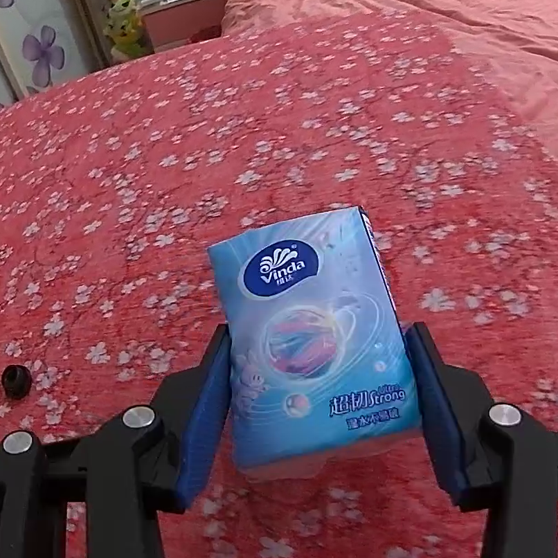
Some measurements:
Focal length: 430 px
> Does the blue tissue pack measure under 2.3 cm across?
nope
> Which direction, right or left, gets the blue tissue pack over to the small black cap located at (x=16, y=381)?
left
